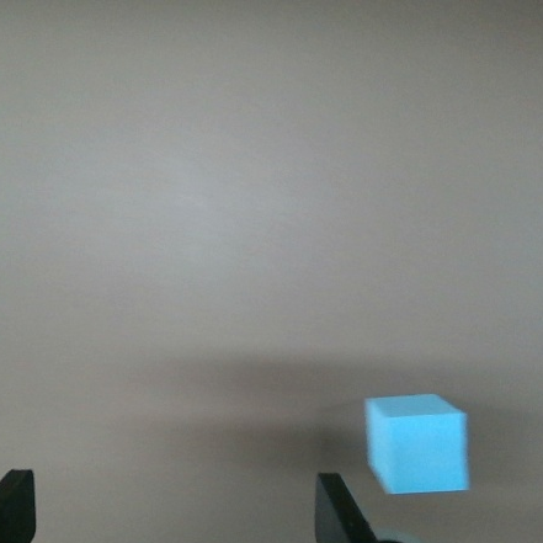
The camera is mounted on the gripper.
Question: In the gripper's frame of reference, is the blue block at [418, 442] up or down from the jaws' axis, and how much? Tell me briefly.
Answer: The gripper should go 6.5 cm down.

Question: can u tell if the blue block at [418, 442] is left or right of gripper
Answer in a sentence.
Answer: For alignment with the blue block at [418, 442], the direction of travel is right.

